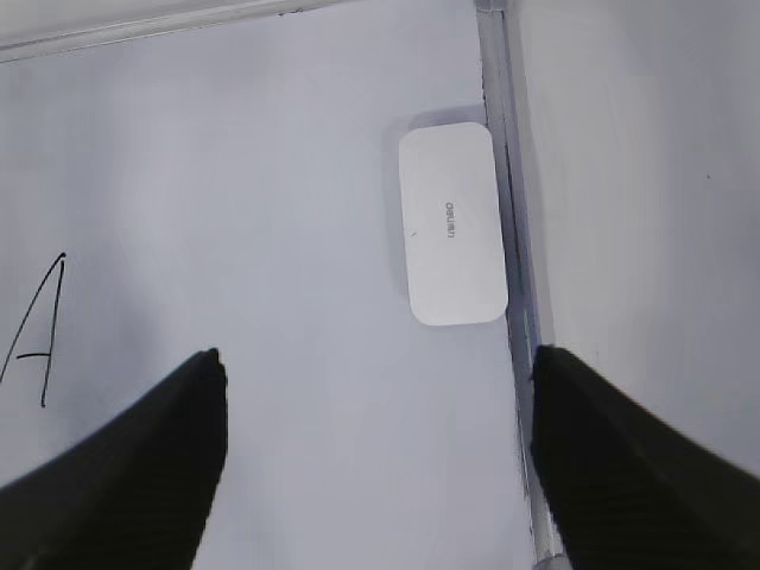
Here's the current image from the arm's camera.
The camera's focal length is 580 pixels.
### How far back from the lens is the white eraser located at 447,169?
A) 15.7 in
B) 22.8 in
A

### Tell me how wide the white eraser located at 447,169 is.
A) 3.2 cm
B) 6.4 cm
B

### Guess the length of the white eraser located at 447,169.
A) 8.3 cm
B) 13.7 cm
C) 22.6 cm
B

